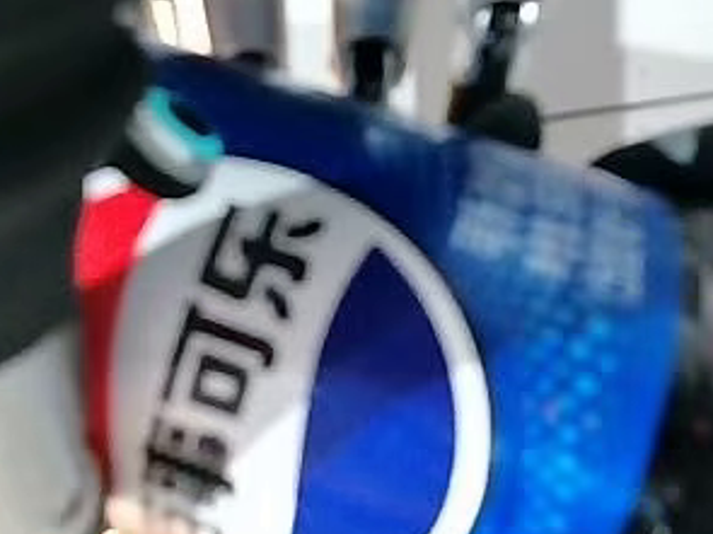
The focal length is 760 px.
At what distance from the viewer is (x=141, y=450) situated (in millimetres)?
88

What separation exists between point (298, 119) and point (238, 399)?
0.036 metres

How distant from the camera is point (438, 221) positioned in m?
0.093

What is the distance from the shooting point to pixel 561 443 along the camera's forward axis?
3.46 inches

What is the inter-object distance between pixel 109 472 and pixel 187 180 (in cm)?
3.7

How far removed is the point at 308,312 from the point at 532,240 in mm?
29

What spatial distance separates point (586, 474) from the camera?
0.088 meters

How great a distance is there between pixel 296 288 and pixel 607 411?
37 mm

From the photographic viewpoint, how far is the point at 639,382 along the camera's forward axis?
9.0 cm

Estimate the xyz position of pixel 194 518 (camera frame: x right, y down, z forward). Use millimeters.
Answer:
(-20, 31, 92)

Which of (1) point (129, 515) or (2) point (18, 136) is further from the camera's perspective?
(1) point (129, 515)

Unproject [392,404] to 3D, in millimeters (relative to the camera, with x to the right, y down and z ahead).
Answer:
(4, 16, 86)

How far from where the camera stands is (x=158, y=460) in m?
0.089

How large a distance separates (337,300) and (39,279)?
0.117ft

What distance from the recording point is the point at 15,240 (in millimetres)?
58

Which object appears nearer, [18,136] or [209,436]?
[18,136]

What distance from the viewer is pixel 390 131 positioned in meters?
0.101

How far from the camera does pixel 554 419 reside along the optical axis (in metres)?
0.088

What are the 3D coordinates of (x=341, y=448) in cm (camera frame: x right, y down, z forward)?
(-0.2, 2.1, 8.6)

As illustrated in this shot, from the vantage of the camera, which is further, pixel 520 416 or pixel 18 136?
pixel 520 416

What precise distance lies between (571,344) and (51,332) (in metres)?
0.057
